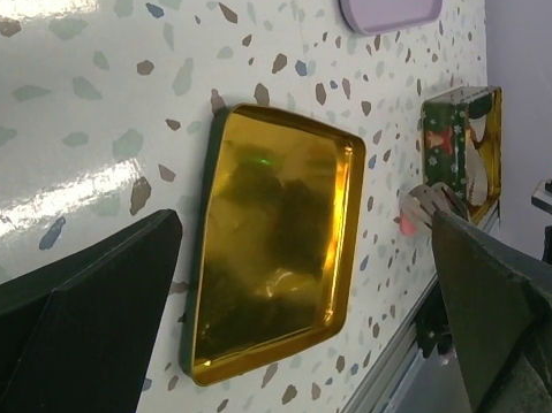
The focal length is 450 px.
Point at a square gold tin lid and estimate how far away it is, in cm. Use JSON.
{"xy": [281, 194], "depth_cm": 33.8}
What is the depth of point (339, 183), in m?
0.40
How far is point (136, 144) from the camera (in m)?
0.24
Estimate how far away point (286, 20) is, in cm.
33.1
